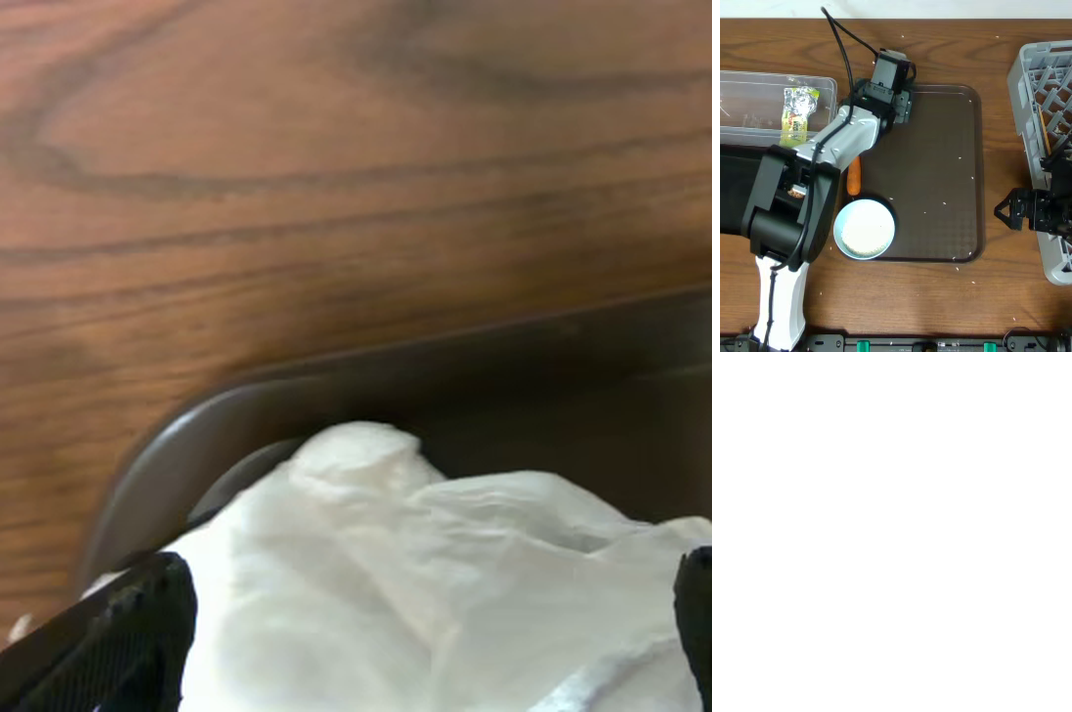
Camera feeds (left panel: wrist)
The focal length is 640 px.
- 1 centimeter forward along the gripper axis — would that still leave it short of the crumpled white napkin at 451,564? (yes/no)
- Yes
